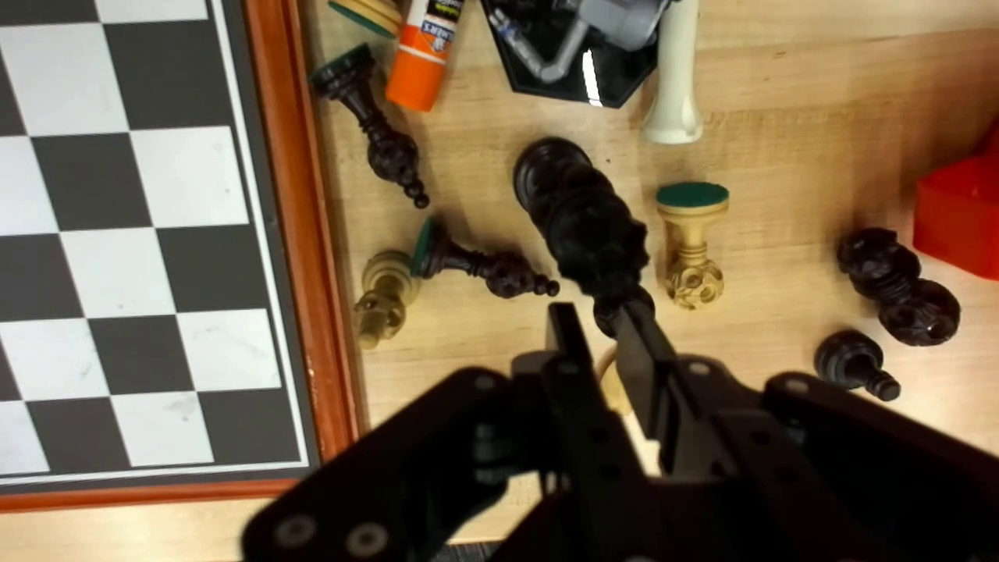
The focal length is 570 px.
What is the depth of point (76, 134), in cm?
22.6
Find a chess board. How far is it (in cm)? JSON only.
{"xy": [154, 385], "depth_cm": 26.5}
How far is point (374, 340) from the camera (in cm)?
21.4
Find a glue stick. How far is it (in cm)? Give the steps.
Location: (421, 75)
Edge pixels: (399, 44), (447, 57)
Apparent size = √((447 - 399)² + (57 - 44)²) = 50 px
True size ≈ 1.9 cm
Depth = focal length · true size / apparent size = 570 · 1.9 / 50 = 21.7 cm
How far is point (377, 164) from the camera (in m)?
0.235
